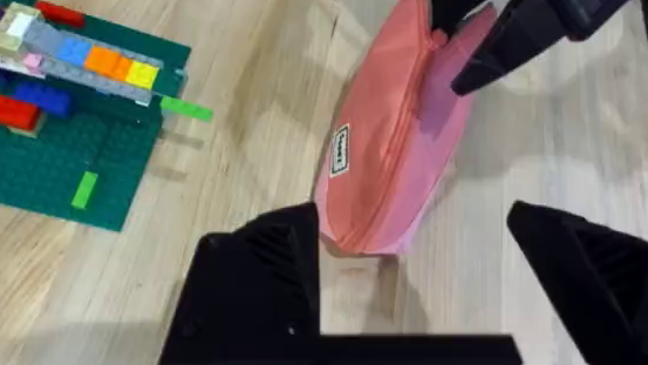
Input: I'd like the distance from the camera to the spot at pixel x=149, y=123. Report lengths in cm.
Output: Approximately 31.4 centimetres.
Input: Which sits closer to the camera, the spot at pixel x=435, y=90 or the spot at pixel x=629, y=248, in this frame?
Output: Should be the spot at pixel x=629, y=248.
Input: Checking: how far is the spot at pixel x=298, y=309 from my camera right now? Report lengths in cm.
Output: Roughly 9.4 centimetres from the viewpoint.
